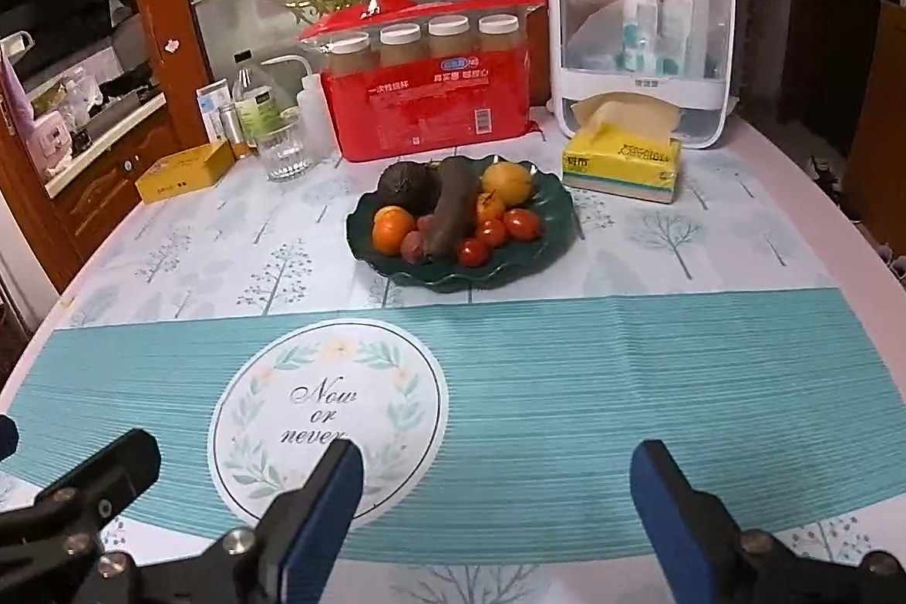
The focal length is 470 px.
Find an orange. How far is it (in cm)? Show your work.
Position in the image: (393, 224)
Edge pixels: (376, 250), (403, 209)
Apparent size = √((403 − 376)² + (250 − 209)²) = 49 px
Actual size ≈ 4.8 cm
Depth = focal length × actual size / apparent size = 470 × 4.8 / 49 = 46.0 cm
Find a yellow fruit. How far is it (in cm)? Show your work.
Position in the image: (504, 179)
Edge pixels: (488, 168), (530, 197)
Apparent size = √((530 − 488)² + (197 − 168)²) = 51 px
Actual size ≈ 5.5 cm
Depth = focal length × actual size / apparent size = 470 × 5.5 / 51 = 50.7 cm
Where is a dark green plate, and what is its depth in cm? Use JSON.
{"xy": [513, 259], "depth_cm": 44.7}
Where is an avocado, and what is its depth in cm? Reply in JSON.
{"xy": [410, 186], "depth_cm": 49.3}
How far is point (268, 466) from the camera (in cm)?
31.2
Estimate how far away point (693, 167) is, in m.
0.585
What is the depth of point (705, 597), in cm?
6.7
